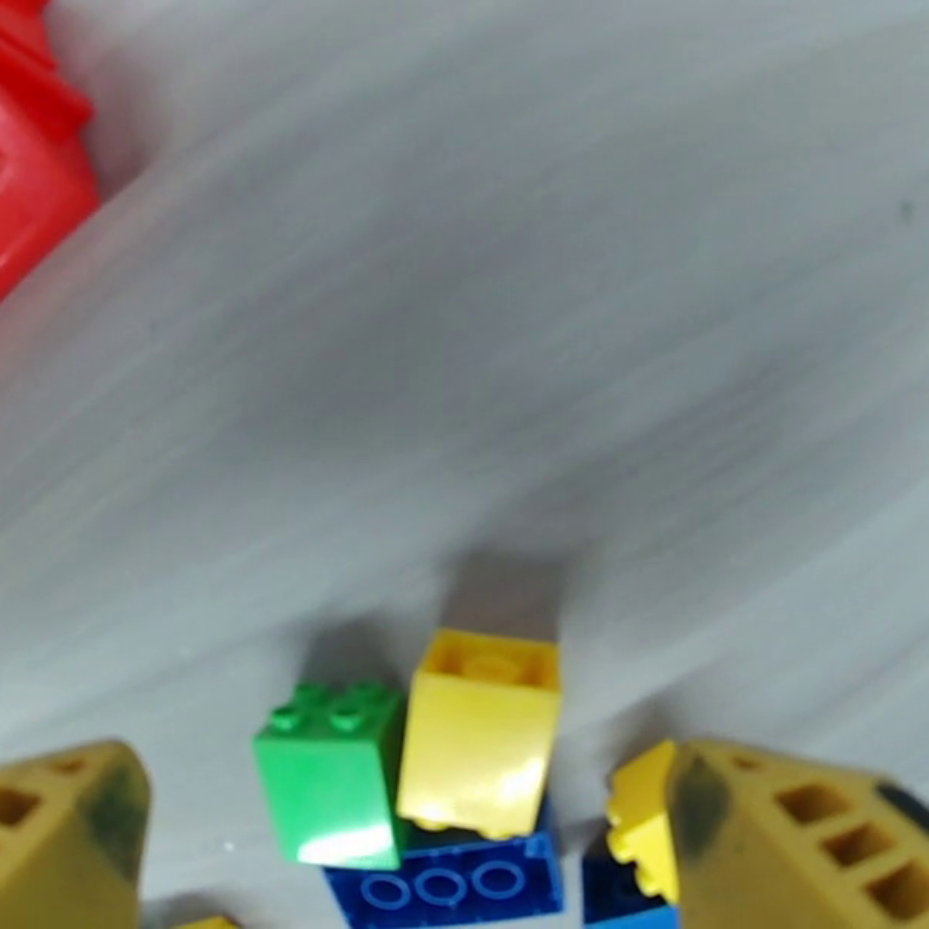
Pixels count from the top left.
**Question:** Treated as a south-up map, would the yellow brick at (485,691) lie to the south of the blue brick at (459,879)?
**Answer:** Yes.

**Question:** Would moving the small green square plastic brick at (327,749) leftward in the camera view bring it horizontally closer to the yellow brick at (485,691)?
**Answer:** No.

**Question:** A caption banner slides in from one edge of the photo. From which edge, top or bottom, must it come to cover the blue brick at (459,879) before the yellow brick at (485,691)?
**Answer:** Bottom.

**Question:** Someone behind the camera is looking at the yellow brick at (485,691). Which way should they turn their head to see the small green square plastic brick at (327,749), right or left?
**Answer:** Left.

